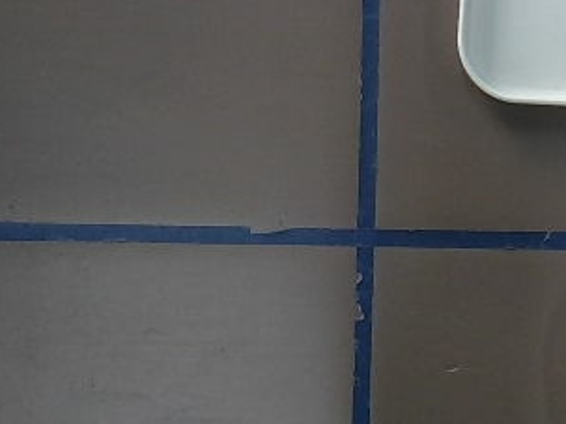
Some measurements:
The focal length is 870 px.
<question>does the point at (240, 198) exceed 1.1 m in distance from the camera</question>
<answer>no</answer>
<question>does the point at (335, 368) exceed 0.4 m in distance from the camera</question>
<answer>yes</answer>
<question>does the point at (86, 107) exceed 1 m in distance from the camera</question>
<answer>no</answer>
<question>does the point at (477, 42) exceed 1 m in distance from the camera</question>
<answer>no</answer>
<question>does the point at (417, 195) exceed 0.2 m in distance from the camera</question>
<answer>yes</answer>
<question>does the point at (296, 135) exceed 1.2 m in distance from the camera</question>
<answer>no</answer>
